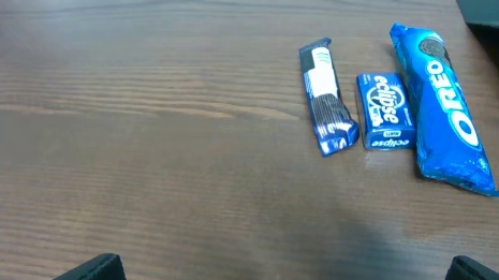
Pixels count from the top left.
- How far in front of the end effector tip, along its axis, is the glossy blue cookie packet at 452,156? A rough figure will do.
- About 14 centimetres.
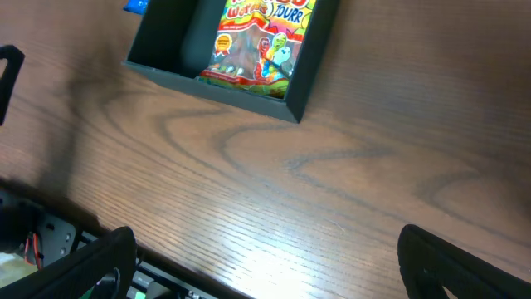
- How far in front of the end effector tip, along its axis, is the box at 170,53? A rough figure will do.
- About 31 centimetres.
